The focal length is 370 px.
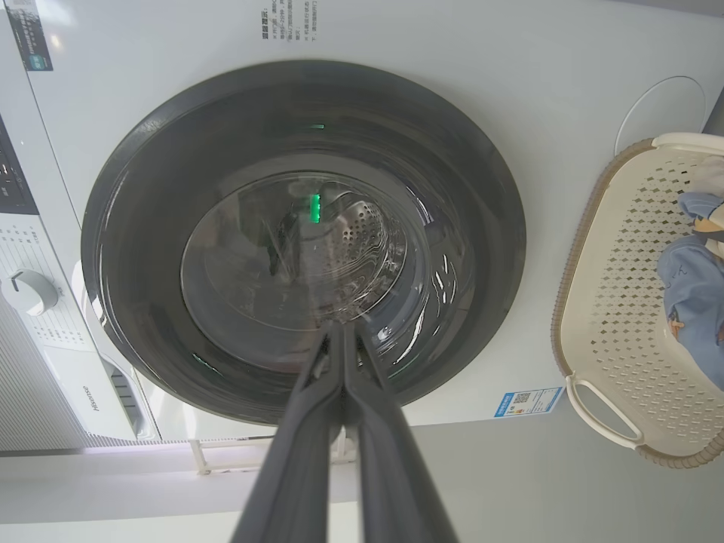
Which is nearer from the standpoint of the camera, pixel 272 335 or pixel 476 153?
pixel 476 153

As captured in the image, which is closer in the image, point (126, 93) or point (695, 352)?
point (126, 93)

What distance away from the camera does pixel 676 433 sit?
378mm

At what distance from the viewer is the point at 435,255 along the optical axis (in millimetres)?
437

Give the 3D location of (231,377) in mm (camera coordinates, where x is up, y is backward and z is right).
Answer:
(-141, -478, -173)

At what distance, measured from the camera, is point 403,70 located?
0.336 m

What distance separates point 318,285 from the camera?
0.485 metres

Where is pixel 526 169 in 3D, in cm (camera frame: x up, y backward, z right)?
(10.8, -40.8, 17.4)

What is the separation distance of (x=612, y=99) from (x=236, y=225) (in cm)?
40.9

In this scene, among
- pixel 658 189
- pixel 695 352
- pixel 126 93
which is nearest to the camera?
pixel 126 93

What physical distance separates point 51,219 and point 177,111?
204 millimetres

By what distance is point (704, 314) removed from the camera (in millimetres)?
353

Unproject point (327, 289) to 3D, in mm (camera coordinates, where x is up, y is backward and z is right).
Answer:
(-26, -492, -46)

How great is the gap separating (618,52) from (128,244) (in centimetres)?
50.4

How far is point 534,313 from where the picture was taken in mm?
523

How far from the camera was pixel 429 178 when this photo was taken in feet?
1.180

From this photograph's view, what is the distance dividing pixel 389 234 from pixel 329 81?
0.699ft

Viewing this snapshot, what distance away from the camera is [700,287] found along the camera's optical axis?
361 millimetres

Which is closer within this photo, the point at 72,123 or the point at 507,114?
the point at 72,123

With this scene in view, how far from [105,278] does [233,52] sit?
0.254 meters

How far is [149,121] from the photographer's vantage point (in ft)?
0.925

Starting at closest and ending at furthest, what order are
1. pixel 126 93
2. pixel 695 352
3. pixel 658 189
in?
pixel 126 93 → pixel 695 352 → pixel 658 189

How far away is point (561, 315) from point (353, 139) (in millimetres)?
351
